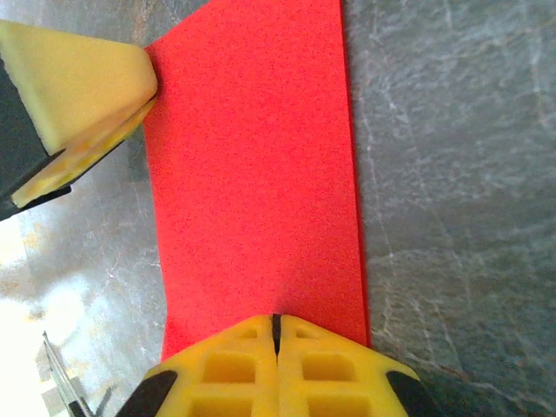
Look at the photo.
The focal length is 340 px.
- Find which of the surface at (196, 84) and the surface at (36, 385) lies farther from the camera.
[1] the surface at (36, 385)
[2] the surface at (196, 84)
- 1
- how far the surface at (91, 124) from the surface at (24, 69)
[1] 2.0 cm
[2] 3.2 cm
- 1
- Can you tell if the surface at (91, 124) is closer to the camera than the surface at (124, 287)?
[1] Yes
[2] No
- 1
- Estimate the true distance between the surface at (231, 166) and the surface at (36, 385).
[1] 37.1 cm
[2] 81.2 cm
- 2
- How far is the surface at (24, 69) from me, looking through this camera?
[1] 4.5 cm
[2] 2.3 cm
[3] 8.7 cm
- 3
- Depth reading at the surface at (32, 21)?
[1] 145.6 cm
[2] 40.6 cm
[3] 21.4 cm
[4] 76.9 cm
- 3
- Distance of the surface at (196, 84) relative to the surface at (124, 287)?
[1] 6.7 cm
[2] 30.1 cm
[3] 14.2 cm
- 3
